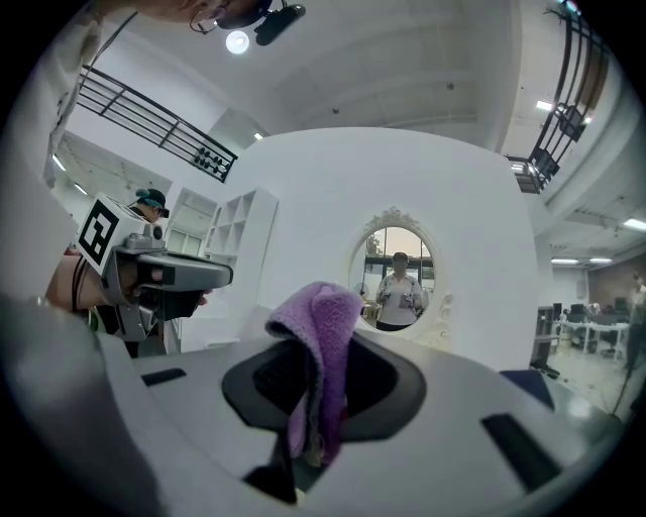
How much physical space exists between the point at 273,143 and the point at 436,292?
9.209ft

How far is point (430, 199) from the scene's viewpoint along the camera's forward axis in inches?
28.30

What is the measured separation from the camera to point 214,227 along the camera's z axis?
1.625 meters

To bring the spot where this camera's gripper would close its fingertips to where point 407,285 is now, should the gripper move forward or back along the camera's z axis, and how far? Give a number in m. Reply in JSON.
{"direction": "forward", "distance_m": 0.611}

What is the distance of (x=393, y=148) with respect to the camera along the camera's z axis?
0.926 m

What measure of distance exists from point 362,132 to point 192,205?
3.678 meters

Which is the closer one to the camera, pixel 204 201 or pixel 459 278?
pixel 459 278

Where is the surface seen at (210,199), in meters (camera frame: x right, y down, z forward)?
(-2.367, -1.124, 2.534)

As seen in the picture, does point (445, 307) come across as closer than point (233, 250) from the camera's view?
Yes

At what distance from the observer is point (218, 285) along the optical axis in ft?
0.469

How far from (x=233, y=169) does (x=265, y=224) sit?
2652 mm

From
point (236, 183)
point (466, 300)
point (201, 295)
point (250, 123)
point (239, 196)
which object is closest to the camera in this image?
point (201, 295)

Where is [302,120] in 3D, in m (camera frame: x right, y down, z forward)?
(-0.741, -3.959, 3.593)

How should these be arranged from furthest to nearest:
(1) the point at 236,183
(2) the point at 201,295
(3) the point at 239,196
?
(1) the point at 236,183, (3) the point at 239,196, (2) the point at 201,295

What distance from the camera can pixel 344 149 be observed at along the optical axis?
45.84 inches

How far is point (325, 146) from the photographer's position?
131.9cm

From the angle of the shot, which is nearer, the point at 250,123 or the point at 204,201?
the point at 204,201

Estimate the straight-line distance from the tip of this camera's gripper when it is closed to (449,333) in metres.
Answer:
0.752

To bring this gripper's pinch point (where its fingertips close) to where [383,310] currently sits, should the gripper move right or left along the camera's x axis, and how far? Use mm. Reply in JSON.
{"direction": "right", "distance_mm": 296}

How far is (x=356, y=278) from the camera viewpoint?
847 millimetres

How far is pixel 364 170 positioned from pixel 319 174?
42.1 cm

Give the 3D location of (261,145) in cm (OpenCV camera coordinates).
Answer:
(-121.2, -201.9, 233.5)

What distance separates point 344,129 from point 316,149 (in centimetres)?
35.8

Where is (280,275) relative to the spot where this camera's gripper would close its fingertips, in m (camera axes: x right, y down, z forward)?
(-0.363, 0.105, 1.044)

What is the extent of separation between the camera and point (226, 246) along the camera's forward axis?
1.277m

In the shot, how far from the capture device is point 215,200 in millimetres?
2620

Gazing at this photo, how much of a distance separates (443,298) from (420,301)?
0.112 m
